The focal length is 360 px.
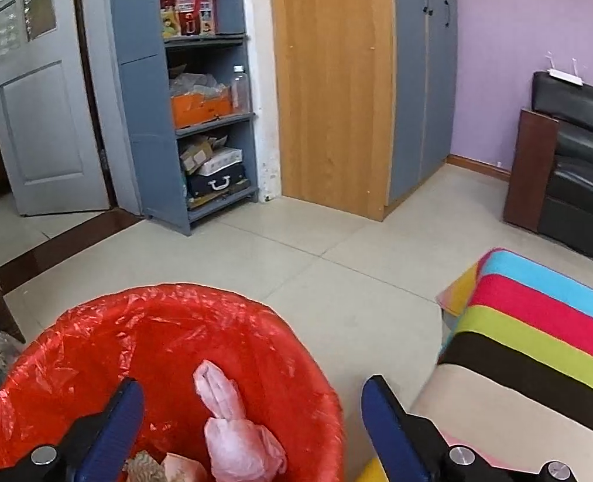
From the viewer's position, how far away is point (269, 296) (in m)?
1.010

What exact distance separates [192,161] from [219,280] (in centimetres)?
51.0

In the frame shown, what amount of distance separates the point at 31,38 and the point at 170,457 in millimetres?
1873

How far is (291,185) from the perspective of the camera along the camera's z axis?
162.9cm

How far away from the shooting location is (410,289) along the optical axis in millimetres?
1042

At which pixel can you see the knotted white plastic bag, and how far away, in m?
(235, 440), 0.282 m

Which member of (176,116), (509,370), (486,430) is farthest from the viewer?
(176,116)

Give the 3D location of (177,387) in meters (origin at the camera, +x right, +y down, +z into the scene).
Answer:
(-0.119, 0.147, 0.329)

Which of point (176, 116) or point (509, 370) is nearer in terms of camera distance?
point (509, 370)

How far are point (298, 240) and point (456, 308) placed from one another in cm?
84.3

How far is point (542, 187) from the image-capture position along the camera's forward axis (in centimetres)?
130.2

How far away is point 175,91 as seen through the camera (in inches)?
46.07

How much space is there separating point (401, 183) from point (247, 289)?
2.756 ft

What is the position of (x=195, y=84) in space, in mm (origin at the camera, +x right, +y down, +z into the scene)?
(-368, -613, 1265)

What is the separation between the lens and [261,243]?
1272 mm

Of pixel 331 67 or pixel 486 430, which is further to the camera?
pixel 331 67

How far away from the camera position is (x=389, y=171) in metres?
1.325

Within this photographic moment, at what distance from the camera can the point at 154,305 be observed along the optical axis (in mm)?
296
